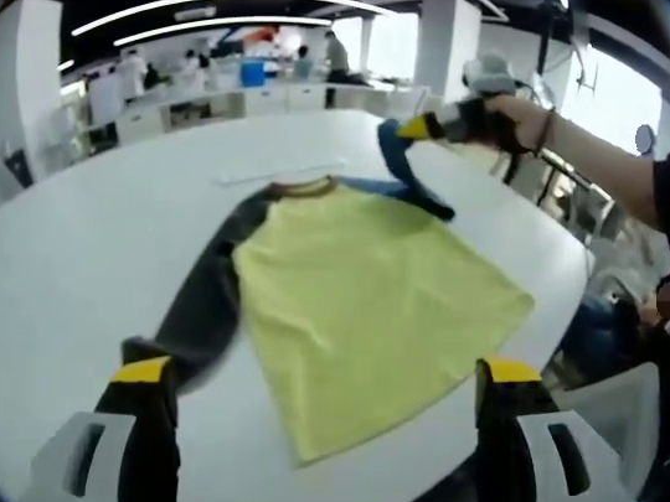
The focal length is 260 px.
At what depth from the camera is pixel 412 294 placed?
31.2 cm

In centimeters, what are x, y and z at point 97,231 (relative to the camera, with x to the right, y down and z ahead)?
(-45.1, -3.9, 35.0)

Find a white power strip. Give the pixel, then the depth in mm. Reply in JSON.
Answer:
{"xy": [283, 175], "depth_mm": 535}

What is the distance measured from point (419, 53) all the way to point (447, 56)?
2.423 ft

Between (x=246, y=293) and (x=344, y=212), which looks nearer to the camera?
(x=246, y=293)

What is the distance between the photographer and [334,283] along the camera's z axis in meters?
0.314

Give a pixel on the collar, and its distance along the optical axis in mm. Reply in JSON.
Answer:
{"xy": [302, 191], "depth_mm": 467}

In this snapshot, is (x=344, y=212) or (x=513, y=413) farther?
(x=344, y=212)

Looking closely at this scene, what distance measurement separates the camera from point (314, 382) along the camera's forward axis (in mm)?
221

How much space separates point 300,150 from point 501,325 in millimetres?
598

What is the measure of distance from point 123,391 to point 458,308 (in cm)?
33.1

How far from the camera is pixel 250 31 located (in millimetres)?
3949

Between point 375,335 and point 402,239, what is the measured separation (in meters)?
0.173

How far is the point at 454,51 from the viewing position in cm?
304.1

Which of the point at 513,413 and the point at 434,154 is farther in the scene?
the point at 434,154

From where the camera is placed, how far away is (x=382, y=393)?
21.7 cm

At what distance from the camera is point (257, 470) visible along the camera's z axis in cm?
15.2

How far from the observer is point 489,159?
3.424m

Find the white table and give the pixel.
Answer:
(53,258)

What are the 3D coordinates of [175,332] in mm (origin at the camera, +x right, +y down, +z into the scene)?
(-170, 88, 236)

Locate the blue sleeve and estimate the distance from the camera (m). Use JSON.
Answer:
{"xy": [407, 171], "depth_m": 0.377}
